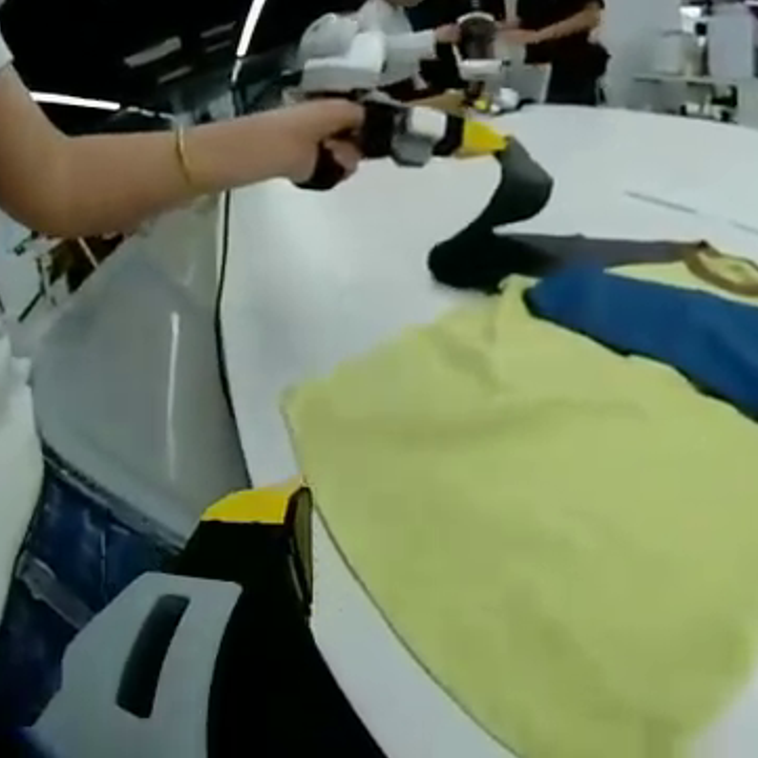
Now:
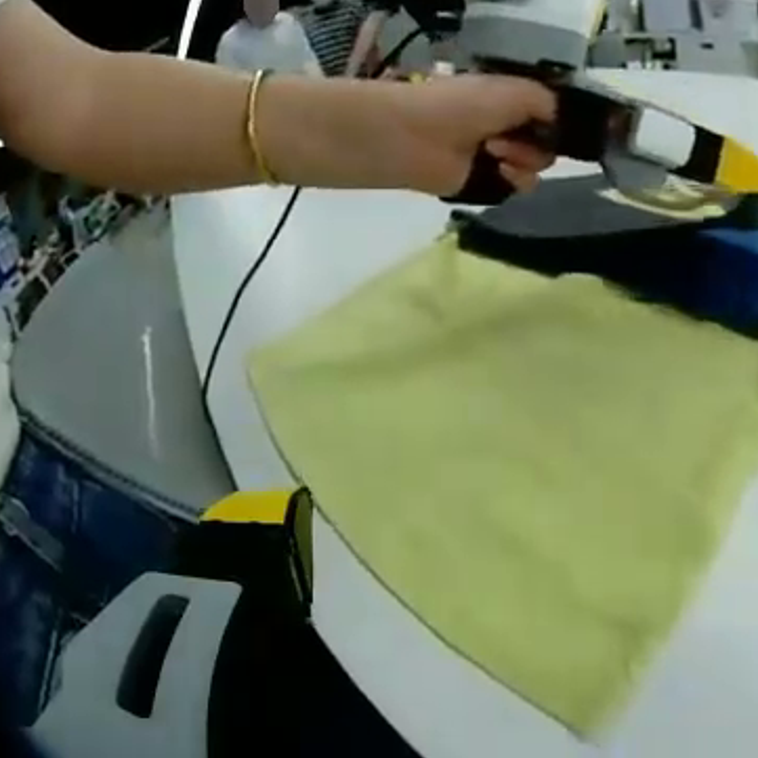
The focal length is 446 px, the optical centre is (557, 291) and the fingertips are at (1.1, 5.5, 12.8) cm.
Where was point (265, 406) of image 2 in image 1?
[301, 454]
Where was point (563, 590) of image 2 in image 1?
[599, 686]
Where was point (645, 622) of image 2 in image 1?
[675, 723]
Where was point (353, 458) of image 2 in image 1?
[388, 524]
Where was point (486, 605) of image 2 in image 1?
[520, 693]
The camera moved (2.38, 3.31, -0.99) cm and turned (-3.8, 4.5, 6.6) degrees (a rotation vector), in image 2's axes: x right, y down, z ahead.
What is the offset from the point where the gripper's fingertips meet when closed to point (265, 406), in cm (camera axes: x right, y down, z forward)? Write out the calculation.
Match in image 1: (301, 454)
Lens distortion: too large to triangulate
Depth ≈ 27.0 cm
Right of the camera ≈ -21.6 cm
Down from the camera ≈ 8.4 cm
Offset = (right, down, depth) - fingertips = (-21.6, 8.4, 27.0) - (1.1, 5.5, 12.8) = (-22.7, 2.9, 14.2) cm
Is that point where the fingertips would close? no
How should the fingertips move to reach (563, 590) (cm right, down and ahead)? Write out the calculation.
Match in image 1: (599, 686)
Lens distortion: too large to triangulate
Depth ≈ 15.8 cm
Right of the camera ≈ 0.2 cm
Down from the camera ≈ 12.6 cm
Offset = (right, down, depth) - fingertips = (0.2, 12.6, 15.8) - (1.1, 5.5, 12.8) = (-0.9, 7.1, 3.0) cm
Is that point where the fingertips would close? no
